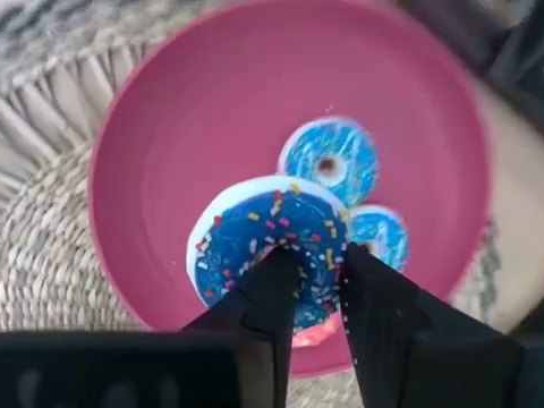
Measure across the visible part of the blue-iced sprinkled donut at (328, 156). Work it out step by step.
Real span ≈ 4.6 cm
Edges: (293, 134), (377, 176)
Apparent span = sqrt((377 - 293)^2 + (176 - 134)^2) = 94 px
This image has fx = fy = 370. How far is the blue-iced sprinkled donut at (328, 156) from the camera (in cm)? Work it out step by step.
Distance from the camera = focal length * real span / apparent span = 370 * 4.6 / 94 = 18.1 cm
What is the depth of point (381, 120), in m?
0.179
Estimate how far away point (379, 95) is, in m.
0.174
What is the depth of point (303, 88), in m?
0.173
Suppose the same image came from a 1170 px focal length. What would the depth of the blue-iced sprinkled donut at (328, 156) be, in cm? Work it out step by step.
Distance from the camera = focal length * real span / apparent span = 1170 * 4.6 / 94 = 57.3 cm
